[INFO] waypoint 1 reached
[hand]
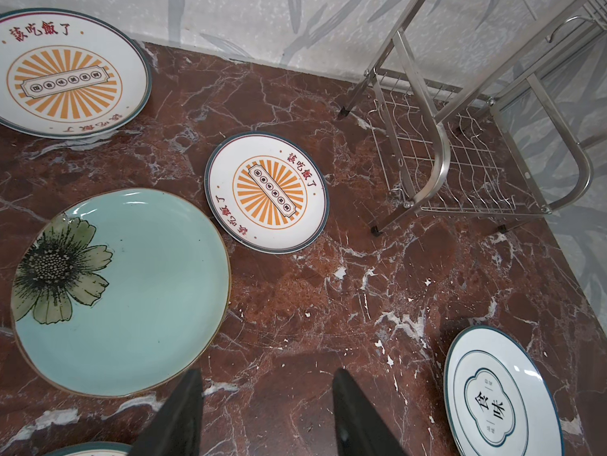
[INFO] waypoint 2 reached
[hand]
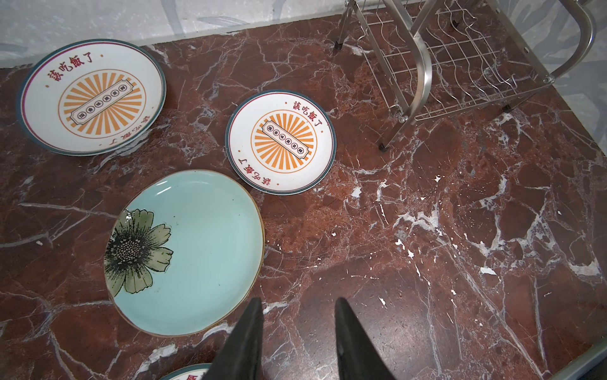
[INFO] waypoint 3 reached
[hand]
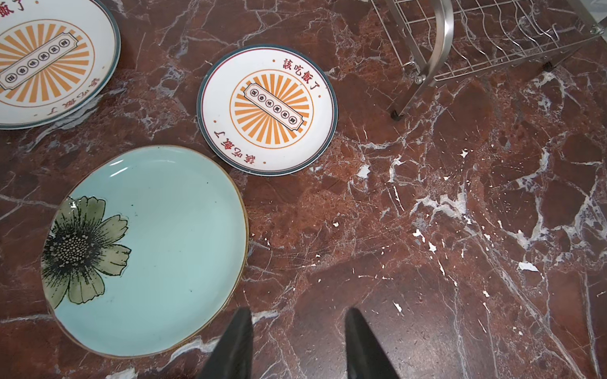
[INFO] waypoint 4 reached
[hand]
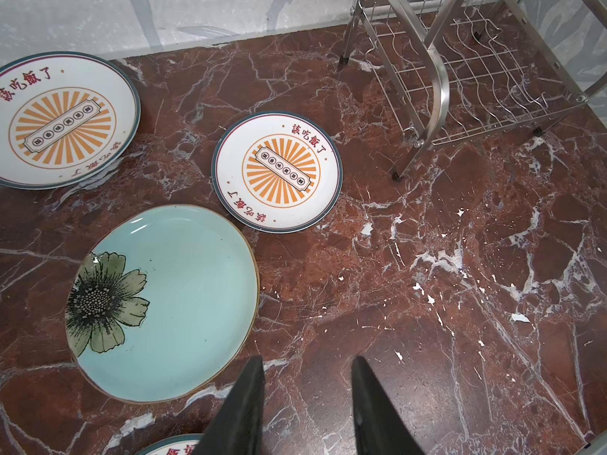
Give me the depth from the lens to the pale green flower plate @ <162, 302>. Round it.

Close to 0.30 meters.

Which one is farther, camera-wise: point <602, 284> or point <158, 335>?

Point <602, 284> is further away.

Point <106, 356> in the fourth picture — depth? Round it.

0.27 meters or so.

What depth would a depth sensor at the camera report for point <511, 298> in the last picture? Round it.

About 0.36 meters.

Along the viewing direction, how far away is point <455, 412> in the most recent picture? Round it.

The camera is 0.30 meters from point <455, 412> in the most recent picture.

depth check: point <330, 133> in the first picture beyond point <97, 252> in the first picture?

yes

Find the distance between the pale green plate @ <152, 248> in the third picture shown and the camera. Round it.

The camera is 0.30 meters from the pale green plate @ <152, 248> in the third picture shown.

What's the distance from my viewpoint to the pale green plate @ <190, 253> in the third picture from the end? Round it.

Around 0.29 meters.

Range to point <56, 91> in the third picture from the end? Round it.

Approximately 0.33 meters.

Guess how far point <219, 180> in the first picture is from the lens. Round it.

I'd say 0.35 meters.

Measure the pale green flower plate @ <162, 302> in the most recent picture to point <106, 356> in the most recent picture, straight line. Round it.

Somewhere around 0.07 meters.

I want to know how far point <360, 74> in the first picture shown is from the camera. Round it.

I'd estimate 0.60 meters.

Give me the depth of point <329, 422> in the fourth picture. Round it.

0.29 meters from the camera.

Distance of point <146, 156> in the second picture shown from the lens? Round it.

Point <146, 156> in the second picture shown sits about 0.33 meters away.

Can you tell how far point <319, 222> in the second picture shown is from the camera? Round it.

Maybe 0.34 meters.

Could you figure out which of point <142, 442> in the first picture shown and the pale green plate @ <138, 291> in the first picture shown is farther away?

Looks like the pale green plate @ <138, 291> in the first picture shown.

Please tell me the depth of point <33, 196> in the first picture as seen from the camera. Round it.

That's 0.26 meters.

